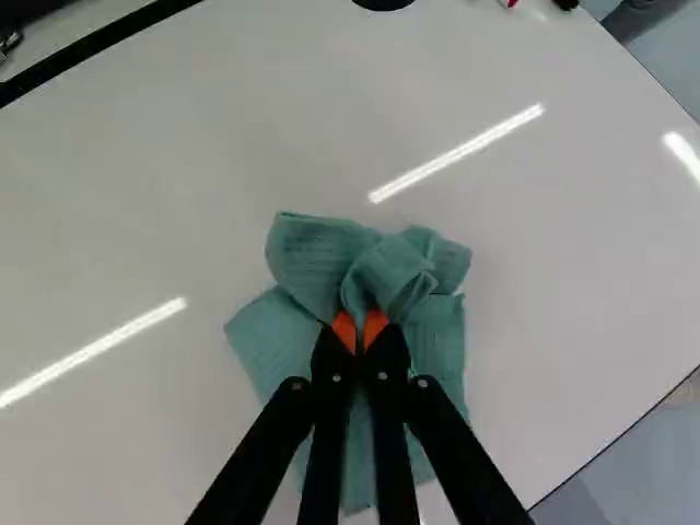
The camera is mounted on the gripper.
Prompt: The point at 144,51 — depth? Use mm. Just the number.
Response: 281

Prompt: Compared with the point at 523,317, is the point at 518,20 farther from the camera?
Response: Yes.

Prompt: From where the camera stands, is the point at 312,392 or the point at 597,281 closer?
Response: point at 312,392

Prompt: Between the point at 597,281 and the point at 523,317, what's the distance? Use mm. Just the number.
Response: 76

